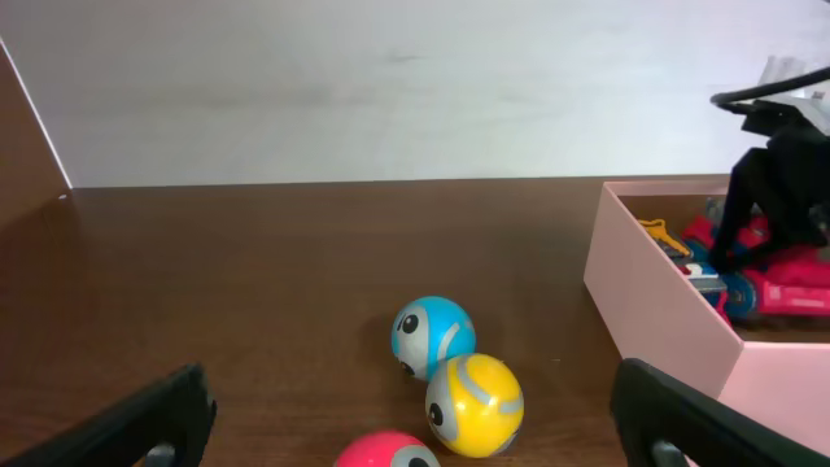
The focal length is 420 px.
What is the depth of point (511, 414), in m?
0.231
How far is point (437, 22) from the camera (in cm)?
52.8
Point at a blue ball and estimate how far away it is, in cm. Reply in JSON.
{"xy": [433, 332], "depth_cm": 27.7}
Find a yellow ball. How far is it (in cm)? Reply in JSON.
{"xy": [474, 393], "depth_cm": 23.2}
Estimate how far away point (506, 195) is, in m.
0.575
